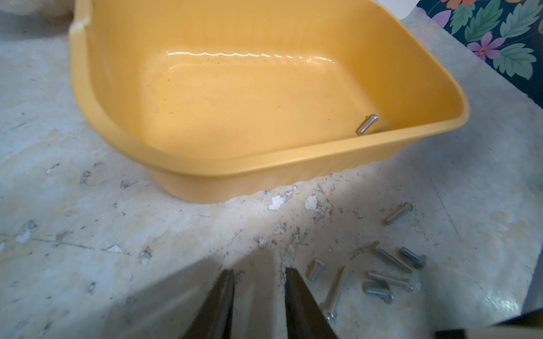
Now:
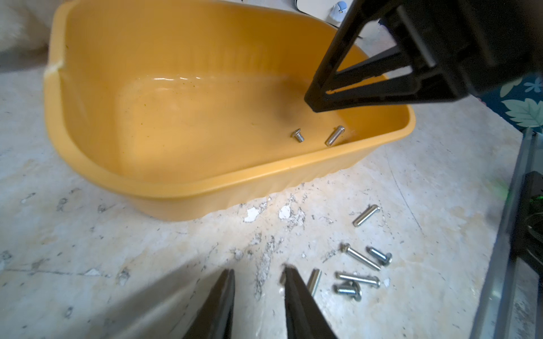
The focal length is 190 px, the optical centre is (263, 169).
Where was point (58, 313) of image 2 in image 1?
[81, 287]
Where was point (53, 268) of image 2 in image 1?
[77, 241]
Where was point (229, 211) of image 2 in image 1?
[253, 197]
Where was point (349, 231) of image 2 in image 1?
[379, 228]
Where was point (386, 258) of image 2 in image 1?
[420, 260]
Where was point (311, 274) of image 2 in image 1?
[339, 270]
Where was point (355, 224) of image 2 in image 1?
[386, 221]
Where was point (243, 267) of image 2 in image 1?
[266, 257]
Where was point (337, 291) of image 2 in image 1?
[365, 290]
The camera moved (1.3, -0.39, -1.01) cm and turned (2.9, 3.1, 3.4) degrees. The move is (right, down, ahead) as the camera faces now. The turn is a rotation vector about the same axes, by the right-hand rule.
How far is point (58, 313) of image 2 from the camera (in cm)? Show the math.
Same point in image 1: (81, 287)
Lens distortion: small, but non-square pixels can throw off triangulation
Estimated depth: about 9.6 cm
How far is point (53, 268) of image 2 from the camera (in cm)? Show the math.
Same point in image 1: (77, 241)
Lens distortion: small, but non-square pixels can throw off triangulation
Estimated depth: about 10.3 cm
